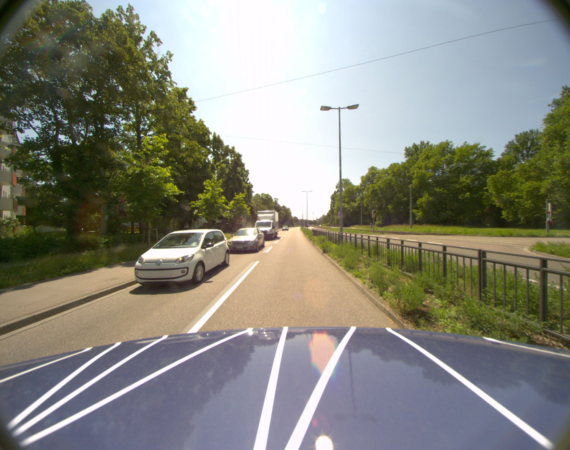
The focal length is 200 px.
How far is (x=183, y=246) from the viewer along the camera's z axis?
6.97 m

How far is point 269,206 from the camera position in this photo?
223 ft

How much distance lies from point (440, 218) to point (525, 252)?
48075 mm

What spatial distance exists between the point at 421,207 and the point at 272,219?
1911 inches

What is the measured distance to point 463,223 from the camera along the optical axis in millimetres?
54045

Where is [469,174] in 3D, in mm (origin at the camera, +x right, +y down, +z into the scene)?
(46044, -13208, 50176)

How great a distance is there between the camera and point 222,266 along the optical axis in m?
7.56

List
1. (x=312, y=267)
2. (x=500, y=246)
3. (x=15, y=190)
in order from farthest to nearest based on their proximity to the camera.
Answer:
(x=15, y=190), (x=500, y=246), (x=312, y=267)

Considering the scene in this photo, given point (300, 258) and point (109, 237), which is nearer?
point (300, 258)

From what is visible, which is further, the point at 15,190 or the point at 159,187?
the point at 15,190

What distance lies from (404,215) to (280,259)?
238ft

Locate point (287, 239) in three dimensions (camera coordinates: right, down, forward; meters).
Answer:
(0.15, 1.37, 23.07)

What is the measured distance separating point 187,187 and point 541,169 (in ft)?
180

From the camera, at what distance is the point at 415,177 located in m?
59.3

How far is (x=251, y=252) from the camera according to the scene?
11608 millimetres

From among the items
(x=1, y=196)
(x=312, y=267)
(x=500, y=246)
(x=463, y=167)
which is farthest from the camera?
(x=463, y=167)

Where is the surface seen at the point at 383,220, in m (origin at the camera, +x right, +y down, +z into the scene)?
(31.15, -2.16, 64.17)

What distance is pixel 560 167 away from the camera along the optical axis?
1122 inches

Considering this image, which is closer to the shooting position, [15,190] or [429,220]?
[15,190]

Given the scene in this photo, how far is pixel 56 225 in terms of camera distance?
176 ft

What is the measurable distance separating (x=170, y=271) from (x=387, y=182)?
67.6 metres

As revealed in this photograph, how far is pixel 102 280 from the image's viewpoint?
608 cm

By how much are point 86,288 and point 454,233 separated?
32910mm
